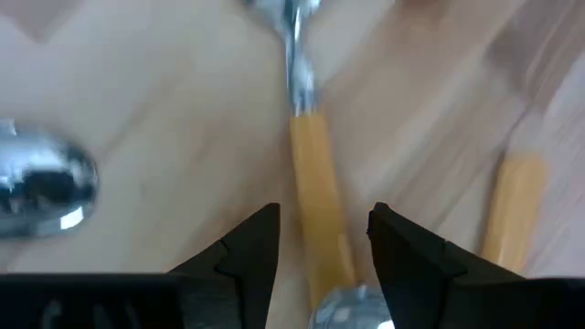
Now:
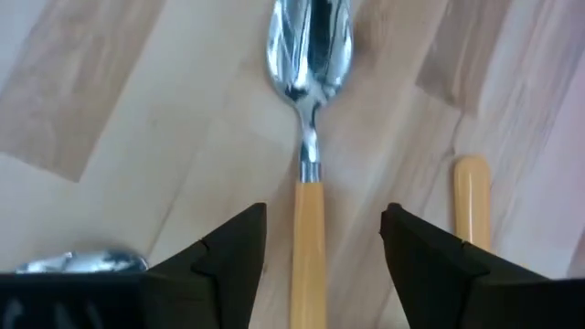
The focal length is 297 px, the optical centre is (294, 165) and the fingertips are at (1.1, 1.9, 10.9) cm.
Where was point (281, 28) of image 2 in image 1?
out of view
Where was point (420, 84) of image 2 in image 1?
[488, 58]
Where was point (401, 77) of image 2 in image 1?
[469, 41]
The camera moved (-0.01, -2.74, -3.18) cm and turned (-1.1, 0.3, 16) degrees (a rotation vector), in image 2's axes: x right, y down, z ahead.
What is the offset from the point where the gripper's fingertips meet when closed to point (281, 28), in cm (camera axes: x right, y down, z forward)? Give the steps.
In image 1: out of view, so can't triangulate
Depth by eye: about 14.3 cm
Right of the camera = (x - centre x) * depth / focal length = (281 - 294) * 14.3 / 297 = -0.6 cm
Down from the camera = (y - centre y) * depth / focal length = (28 - 165) * 14.3 / 297 = -6.6 cm
From the fingertips = (right, down, depth) - fingertips = (-0.6, -6.6, 14.3) - (1.1, 1.9, 10.9) = (-1.7, -8.5, 3.4) cm
Between the fingers? no
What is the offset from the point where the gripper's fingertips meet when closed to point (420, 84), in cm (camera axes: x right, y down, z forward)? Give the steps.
In image 1: (488, 58)
Lens distortion: small
With the camera's turn undone = (488, 58) rotated by (1.1, -0.3, -16) degrees = (450, 2)
Shift in y = 2 - 84 = -82 px
Pixels from centre = 2 - 165 = -163 px
Depth = (focal length * move down - pixels from centre * move ahead) / shift = (297 * (-2.74) - (-163) * (-3.18)) / (-82) = (-813.78 - 518.34) / (-82) = -1332.12 / (-82) = 16.2 cm
Right of the camera = (x - centre x) * depth / focal length = (420 - 294) * 16.2 / 297 = 6.9 cm
Down from the camera = (y - centre y) * depth / focal length = (84 - 165) * 16.2 / 297 = -4.4 cm
From the fingertips = (right, down, depth) - fingertips = (6.9, -4.4, 16.2) - (1.1, 1.9, 10.9) = (5.8, -6.3, 5.3) cm
Between the fingers? no
